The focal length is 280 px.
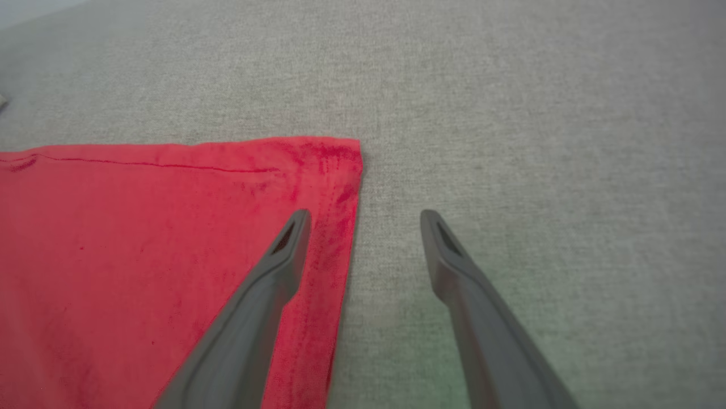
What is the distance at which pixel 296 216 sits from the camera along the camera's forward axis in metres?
0.099

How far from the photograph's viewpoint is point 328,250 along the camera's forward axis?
4.72 inches

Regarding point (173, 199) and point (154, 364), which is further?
point (173, 199)

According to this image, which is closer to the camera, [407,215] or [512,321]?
[512,321]

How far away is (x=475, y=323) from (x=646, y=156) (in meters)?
0.128

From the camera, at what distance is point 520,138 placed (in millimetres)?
132

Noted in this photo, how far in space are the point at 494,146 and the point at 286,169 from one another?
0.101m

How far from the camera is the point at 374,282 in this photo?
0.114 meters

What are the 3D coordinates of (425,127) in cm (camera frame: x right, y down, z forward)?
(3.2, -3.8, 14.0)

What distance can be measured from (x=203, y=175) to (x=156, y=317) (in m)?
0.069

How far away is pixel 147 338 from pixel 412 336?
11.1 centimetres

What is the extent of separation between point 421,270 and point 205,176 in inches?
4.58

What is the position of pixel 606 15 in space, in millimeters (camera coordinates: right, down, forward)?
(149, -114, 160)

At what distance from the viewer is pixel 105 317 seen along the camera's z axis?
0.120 meters

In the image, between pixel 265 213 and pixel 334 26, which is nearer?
pixel 265 213

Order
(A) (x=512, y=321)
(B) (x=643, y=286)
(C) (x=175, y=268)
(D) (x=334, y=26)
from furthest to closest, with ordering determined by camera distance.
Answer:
(D) (x=334, y=26) → (C) (x=175, y=268) → (B) (x=643, y=286) → (A) (x=512, y=321)

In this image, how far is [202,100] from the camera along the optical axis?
170 mm

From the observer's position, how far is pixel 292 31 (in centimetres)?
18.8

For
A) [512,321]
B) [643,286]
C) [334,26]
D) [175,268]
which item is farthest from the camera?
[334,26]

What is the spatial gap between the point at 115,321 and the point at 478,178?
0.175 metres

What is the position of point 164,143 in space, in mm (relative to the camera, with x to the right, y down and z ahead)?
(-115, -34, 159)

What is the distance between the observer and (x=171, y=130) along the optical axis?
6.39 inches

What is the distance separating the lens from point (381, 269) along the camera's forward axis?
11.6cm
